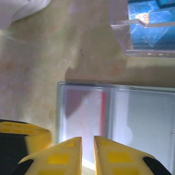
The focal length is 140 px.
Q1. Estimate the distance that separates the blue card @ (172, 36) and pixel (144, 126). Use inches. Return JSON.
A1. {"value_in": 3.2}

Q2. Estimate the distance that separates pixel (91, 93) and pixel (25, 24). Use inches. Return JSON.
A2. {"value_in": 7.5}

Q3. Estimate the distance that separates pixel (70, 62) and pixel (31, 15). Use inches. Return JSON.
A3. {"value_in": 5.0}

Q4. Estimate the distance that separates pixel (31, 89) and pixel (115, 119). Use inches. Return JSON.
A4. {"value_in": 6.3}

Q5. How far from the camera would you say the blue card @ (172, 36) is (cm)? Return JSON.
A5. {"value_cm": 11.5}

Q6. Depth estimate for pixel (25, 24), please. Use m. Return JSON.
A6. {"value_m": 0.252}

